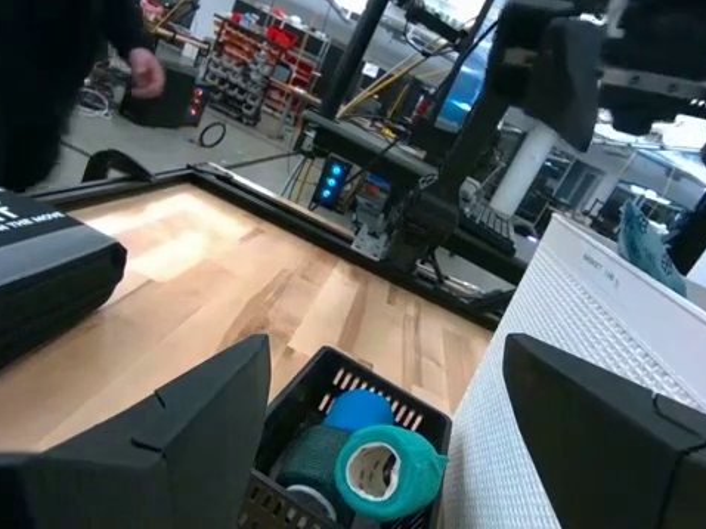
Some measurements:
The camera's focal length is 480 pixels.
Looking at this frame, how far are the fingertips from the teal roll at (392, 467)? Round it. ~18 cm.
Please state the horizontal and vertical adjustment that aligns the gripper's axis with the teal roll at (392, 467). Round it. Right by 1 cm, down by 14 cm.
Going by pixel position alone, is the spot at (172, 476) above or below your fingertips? Below.
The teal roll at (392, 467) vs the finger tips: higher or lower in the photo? Lower.
